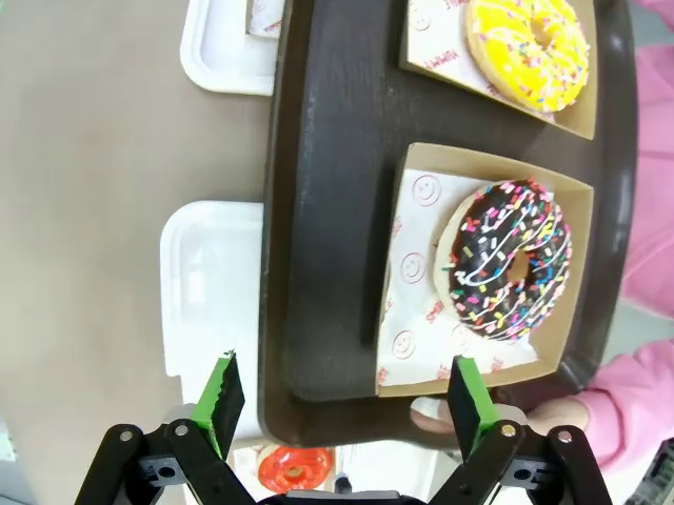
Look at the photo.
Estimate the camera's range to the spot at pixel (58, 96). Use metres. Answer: 0.29 m.
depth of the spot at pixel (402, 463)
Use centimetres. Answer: Around 49 cm.
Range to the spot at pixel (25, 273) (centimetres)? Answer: Roughly 31 cm from the viewpoint.
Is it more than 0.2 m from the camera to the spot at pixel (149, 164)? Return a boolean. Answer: True
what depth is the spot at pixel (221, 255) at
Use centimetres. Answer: Approximately 37 cm.
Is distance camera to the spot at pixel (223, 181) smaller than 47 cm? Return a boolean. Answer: True
